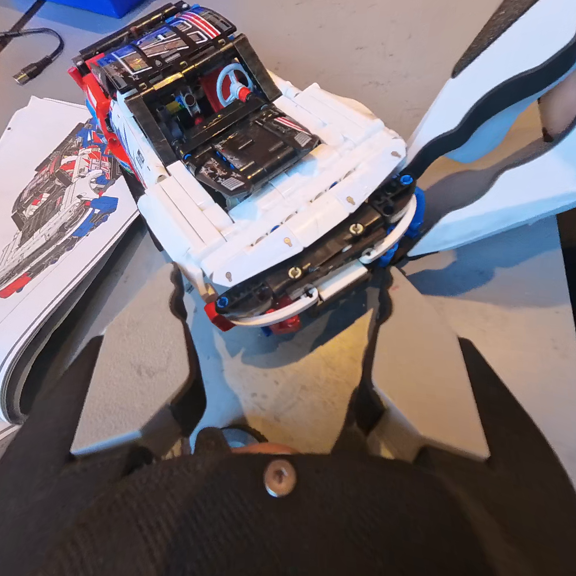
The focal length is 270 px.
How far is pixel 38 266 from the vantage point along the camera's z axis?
184mm

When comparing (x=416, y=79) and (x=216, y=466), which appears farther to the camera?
(x=416, y=79)

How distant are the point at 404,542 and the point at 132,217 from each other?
0.717ft

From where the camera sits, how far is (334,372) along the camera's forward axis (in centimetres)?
15.4

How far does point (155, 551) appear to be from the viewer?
0.041m

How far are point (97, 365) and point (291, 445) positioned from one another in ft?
0.347

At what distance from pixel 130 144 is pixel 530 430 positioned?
21.1 cm

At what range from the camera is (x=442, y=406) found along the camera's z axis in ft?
0.219

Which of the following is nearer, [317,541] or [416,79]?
[317,541]

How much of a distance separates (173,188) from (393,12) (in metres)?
0.306

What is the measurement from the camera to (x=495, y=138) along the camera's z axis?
0.512ft

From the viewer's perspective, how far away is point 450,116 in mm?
129

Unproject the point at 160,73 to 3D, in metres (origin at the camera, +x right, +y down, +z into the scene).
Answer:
(-0.068, -0.113, 0.143)

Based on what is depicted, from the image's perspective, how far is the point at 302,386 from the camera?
153 mm

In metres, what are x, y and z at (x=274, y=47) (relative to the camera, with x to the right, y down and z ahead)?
(-0.014, -0.241, 0.272)

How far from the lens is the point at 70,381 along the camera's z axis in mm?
71

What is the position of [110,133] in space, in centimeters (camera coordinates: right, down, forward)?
(-11.8, -10.3, 18.0)

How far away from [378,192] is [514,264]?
105mm

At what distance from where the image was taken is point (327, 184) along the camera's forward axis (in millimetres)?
120

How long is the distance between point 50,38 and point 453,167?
492mm

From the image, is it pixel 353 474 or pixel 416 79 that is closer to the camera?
pixel 353 474
